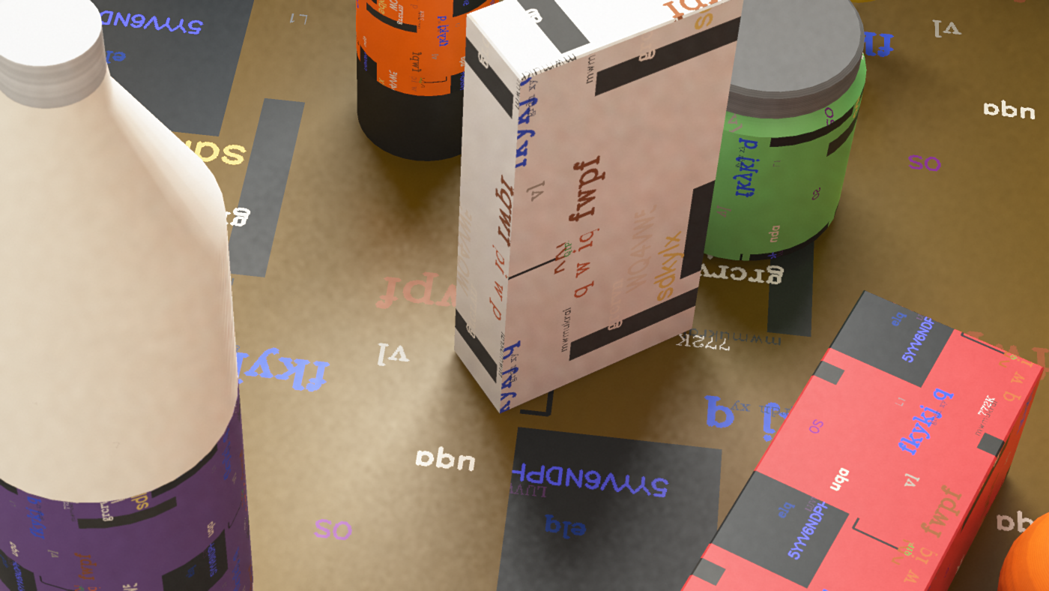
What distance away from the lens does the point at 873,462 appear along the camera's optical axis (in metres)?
0.851

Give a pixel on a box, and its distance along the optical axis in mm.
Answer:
(584, 182), 863 mm

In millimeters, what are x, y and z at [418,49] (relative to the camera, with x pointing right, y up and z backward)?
(-44, 101, -980)

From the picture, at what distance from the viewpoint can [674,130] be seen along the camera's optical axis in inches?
34.26

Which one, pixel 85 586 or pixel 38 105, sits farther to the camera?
pixel 85 586

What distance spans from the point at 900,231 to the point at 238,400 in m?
0.369

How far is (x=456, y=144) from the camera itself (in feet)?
3.372

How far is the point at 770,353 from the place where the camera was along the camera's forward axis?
97.0cm

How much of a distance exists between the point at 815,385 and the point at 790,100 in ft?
0.401

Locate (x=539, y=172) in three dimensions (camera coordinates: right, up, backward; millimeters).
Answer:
(5, 44, -844)

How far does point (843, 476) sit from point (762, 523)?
37 mm

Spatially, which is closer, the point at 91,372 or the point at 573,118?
the point at 91,372

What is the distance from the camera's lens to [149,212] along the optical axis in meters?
0.660

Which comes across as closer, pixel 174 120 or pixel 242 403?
pixel 242 403

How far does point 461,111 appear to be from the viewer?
1.014m

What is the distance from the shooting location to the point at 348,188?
1.018m

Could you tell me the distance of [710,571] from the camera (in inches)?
32.20

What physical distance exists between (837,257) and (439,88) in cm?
18.3
